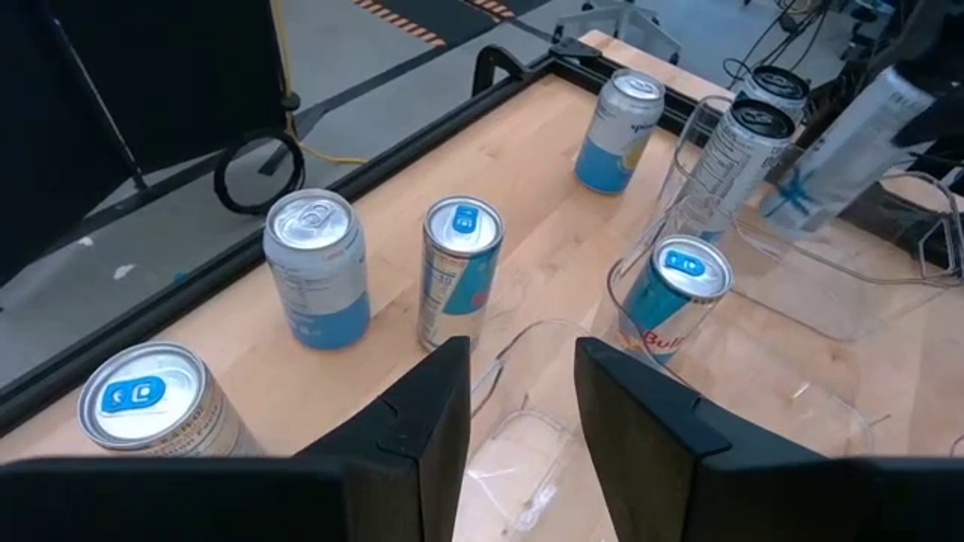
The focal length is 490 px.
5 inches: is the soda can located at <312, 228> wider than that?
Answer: no
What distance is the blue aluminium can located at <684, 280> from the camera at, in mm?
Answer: 305 millimetres
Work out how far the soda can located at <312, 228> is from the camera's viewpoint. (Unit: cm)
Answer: 31.2 centimetres
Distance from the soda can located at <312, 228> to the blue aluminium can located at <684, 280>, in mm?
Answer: 238 millimetres
